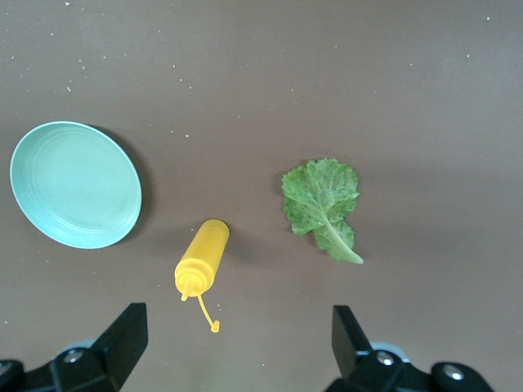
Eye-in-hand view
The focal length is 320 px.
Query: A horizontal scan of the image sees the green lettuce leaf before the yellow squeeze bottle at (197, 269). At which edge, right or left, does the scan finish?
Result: Left
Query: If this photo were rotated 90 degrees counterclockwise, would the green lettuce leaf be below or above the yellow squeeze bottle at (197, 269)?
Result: Above
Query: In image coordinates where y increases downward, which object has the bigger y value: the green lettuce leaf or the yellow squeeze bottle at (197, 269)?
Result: The yellow squeeze bottle
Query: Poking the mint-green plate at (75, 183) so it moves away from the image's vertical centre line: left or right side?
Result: Right
